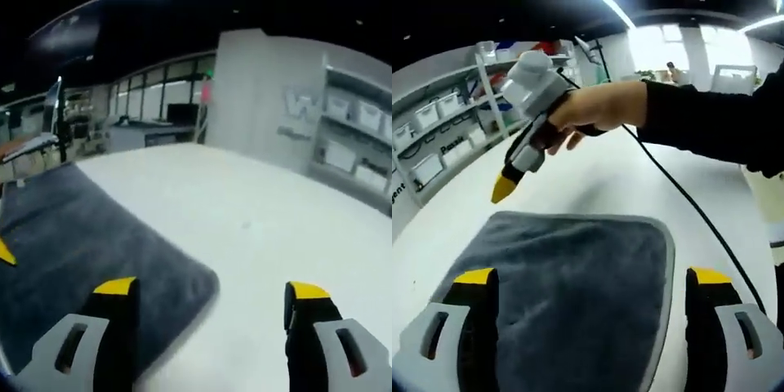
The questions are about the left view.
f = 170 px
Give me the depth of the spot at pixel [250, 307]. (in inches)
6.5 in.
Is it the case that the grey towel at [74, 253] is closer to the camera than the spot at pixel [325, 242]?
Yes.
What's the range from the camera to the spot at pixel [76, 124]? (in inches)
It's roughly 137.4 in from the lens.
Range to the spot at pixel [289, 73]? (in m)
About 1.733 m from the camera.
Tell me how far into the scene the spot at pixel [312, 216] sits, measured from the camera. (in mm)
The spot at pixel [312, 216] sits about 369 mm away.
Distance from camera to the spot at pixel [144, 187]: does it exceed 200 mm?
Yes.
